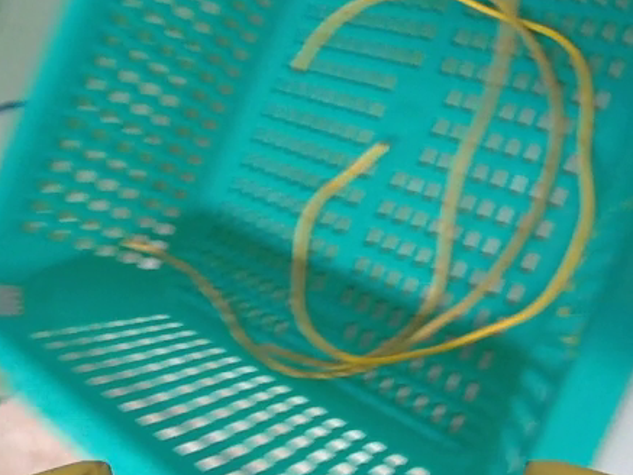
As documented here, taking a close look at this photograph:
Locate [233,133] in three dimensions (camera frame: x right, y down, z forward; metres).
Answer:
(-0.047, -0.059, 0.329)

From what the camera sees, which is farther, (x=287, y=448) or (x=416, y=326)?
(x=416, y=326)

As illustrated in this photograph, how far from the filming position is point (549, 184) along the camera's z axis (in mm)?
247

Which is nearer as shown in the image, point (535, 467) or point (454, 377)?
point (535, 467)

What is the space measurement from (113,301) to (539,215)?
0.212 metres

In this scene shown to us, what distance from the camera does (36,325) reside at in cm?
25.3

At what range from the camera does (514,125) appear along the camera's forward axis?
26.1 cm

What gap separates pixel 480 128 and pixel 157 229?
0.177 metres

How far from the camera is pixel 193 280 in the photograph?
322mm

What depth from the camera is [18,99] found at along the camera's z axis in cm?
44.1

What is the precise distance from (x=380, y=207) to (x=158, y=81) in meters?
0.129

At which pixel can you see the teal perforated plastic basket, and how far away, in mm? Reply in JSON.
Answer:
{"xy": [112, 138], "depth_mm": 284}

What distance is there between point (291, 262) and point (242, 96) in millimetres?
103

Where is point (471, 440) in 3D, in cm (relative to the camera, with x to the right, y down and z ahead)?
(6.6, 8.6, 23.5)

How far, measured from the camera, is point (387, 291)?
10.61 inches

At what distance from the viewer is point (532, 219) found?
0.809ft

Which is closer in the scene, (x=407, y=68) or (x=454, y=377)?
(x=454, y=377)

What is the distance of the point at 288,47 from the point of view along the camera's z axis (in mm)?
329
